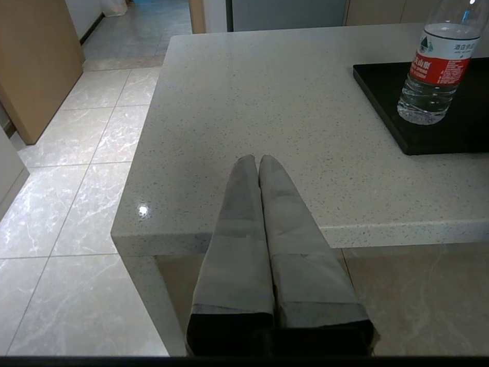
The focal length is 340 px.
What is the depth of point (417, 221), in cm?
36.3
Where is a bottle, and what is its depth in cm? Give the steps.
Location: (458, 17)
Opposite edges: (419, 44), (466, 65)
Apparent size = √((466 - 419)² + (65 - 44)²) = 51 px
Real size ≈ 6.3 cm
Depth = focal length × real size / apparent size = 340 × 6.3 / 51 = 42.0 cm
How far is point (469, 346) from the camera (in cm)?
105.3
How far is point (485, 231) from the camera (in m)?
0.368
